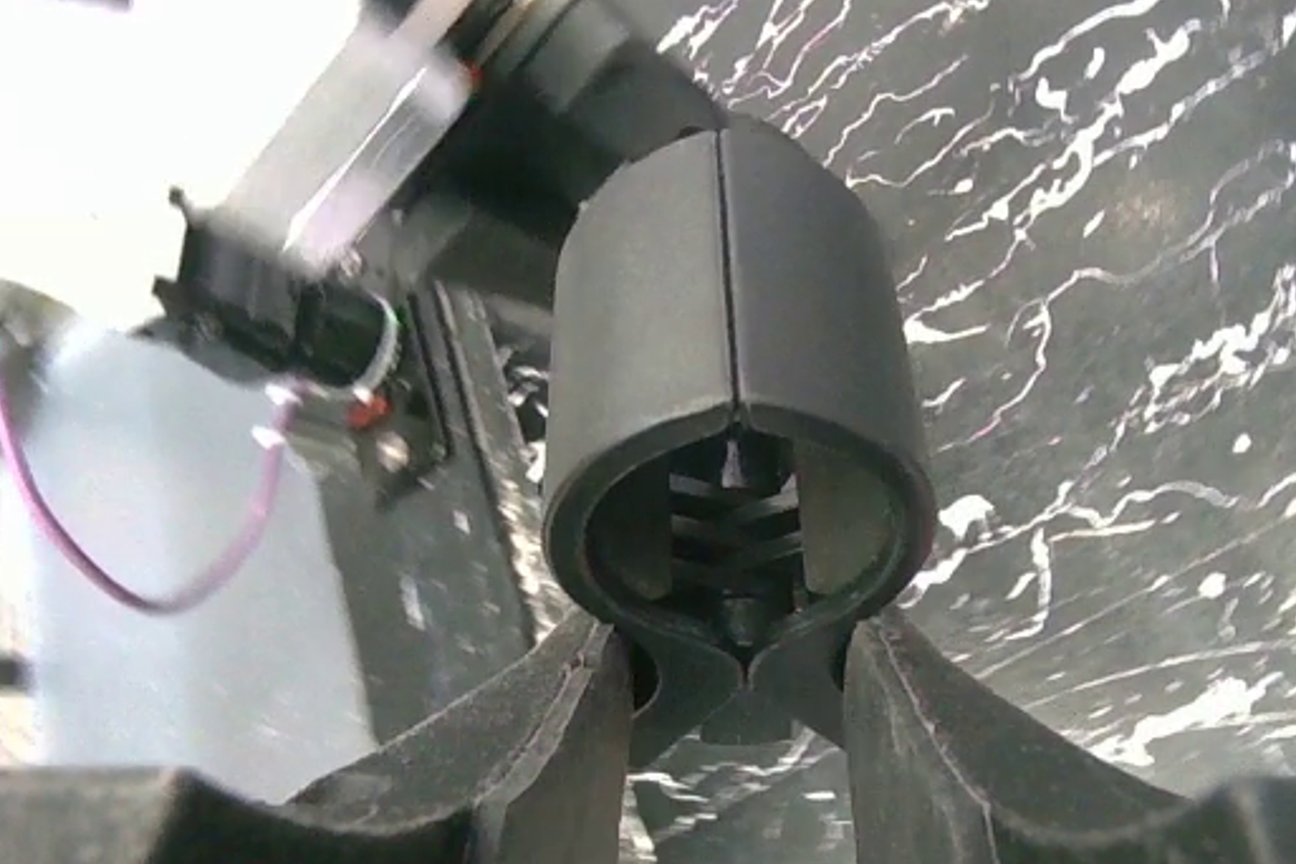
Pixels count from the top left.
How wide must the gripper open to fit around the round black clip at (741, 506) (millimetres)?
I'd put it at 40 millimetres.
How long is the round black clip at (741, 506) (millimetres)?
Somewhere around 70 millimetres.
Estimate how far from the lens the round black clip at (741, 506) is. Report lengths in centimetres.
The round black clip at (741, 506) sits about 13 centimetres away.
